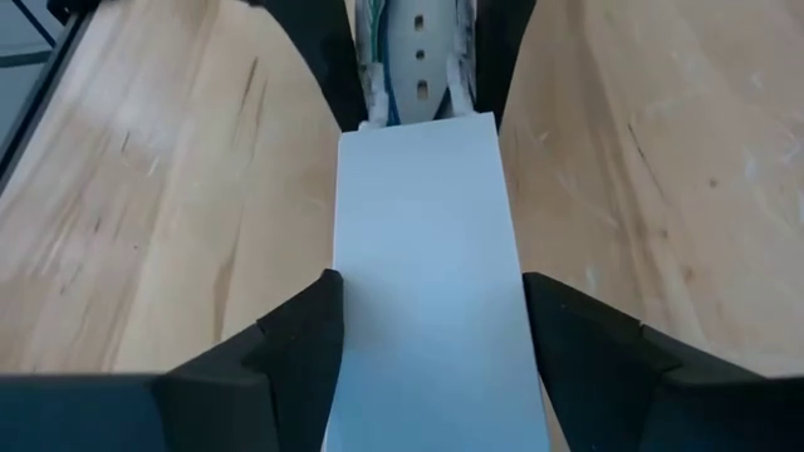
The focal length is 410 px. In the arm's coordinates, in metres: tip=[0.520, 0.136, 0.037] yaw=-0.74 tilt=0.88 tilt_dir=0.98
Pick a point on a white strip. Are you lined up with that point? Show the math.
White strip: at (436, 393)
Spot straight below the gripper: (440, 295)
Gap right in the picture ≈ -0.001 m
Gap up in the picture ≈ -0.025 m
Picture right, in the arm's axes = (cos(yaw), sin(yaw)) = (cos(-0.74), sin(-0.74)) = (0.738, -0.674)
Picture up, in the arm's axes = (-sin(yaw), cos(yaw)) = (0.674, 0.738)
Move = gap right · picture right + gap up · picture up = -0.001 · (0.738, -0.674) + (-0.025) · (0.674, 0.738) = (-0.018, -0.018) m
Goal = tip + move = (0.520, 0.136) + (-0.018, -0.018) = (0.502, 0.118) m
Distance to move = √((-0.018)² + (-0.018)²) = 0.025 m
Lined up (within 0.02 m)? 0.025 ≥ 0.02, so no
